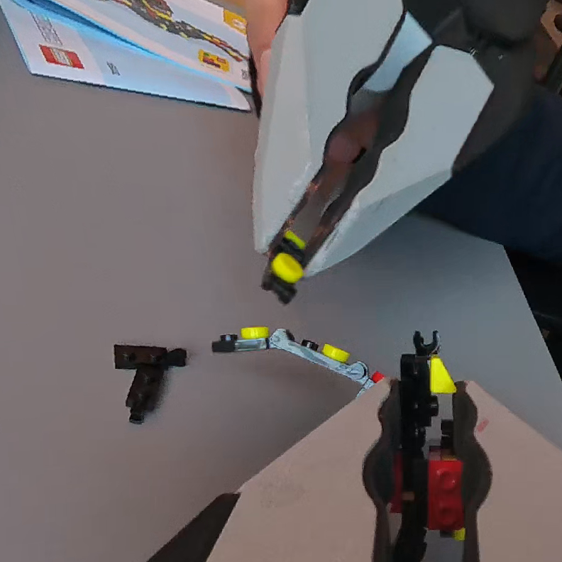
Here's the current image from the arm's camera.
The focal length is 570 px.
pixel (496, 123)-to-pixel (489, 375) depth gap (cm) ... 5.0
pixel (43, 502) distance to camera (cm) ... 16.5
farther-by pixel (20, 84) vs pixel (299, 303) (cm) ... 5.8
pixel (441, 62) camera distance (cm) ... 20.4
pixel (408, 529) depth (from camera) (cm) ... 12.2
